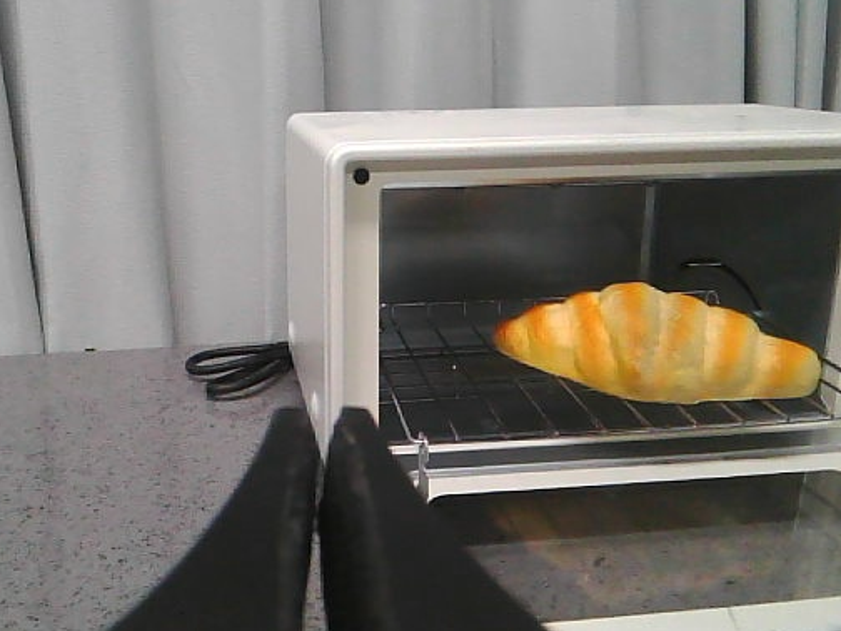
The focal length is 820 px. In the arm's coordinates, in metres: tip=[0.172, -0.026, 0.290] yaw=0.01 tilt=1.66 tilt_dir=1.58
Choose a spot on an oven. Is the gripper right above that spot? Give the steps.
Oven: pixel (331, 249)
Going straight down, the gripper lands: below the image
Error right in the image ~ 0.010 m
Error up in the image ~ 0.278 m
Image right, in the arm's axes = (cos(yaw), sin(yaw)) = (cos(0.01), sin(0.01)) = (1.000, 0.010)
Image up, in the arm's axes = (-sin(yaw), cos(yaw)) = (-0.010, 1.000)
Move = error right * image right + error up * image up = 0.010 * (1.000, 0.010) + 0.278 * (-0.010, 1.000) = (0.007, 0.278) m
Goal = tip + move = (0.172, -0.026) + (0.007, 0.278) = (0.179, 0.252) m
Length of the move = sqrt(0.007**2 + 0.278**2) = 0.278 m
Lined up (within 0.02 m)? 0.278 >= 0.02, so no
